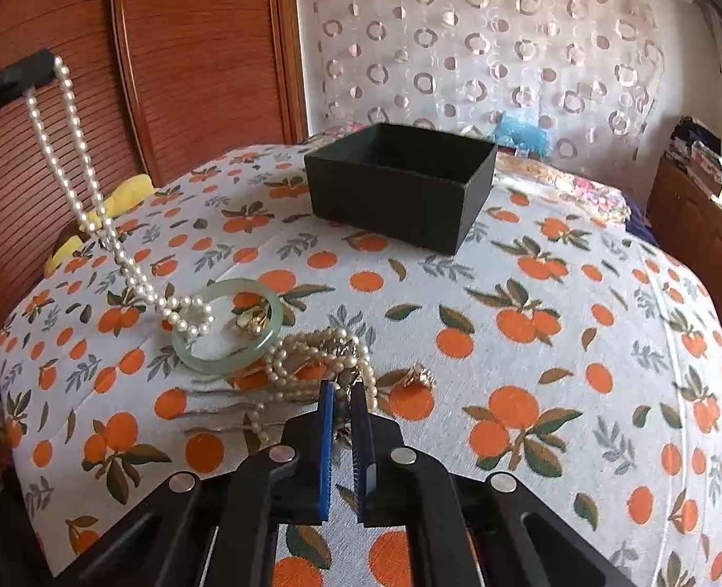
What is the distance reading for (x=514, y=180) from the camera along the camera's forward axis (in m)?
1.06

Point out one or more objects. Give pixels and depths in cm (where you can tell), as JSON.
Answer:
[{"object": "pale green jade bangle", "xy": [227, 360]}, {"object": "necklace", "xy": [76, 170]}, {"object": "black open box", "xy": [399, 186], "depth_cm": 20.9}, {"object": "orange-print cloth", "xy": [526, 326], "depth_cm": 17.5}, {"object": "gold trinket", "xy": [253, 321], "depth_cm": 18.2}]

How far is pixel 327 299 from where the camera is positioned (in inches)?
7.73

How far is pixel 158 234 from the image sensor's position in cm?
27.6

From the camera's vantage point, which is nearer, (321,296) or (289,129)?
(321,296)

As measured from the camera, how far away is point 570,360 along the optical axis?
155mm

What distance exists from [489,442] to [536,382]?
0.04m

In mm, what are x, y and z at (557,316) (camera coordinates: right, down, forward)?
(128, 13, 179)

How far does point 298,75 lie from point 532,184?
176.9cm

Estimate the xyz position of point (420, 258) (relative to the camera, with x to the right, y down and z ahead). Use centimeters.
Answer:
(4.2, -2.5, 22.4)

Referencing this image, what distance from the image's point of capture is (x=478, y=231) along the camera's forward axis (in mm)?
248

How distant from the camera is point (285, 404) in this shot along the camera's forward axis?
0.15m

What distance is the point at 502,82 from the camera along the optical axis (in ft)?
4.92

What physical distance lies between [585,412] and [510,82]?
81.37 inches

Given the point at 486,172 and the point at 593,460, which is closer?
the point at 593,460

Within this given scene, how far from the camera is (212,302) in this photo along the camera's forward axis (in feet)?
0.65

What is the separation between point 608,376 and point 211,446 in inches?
8.69

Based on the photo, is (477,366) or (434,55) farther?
(434,55)
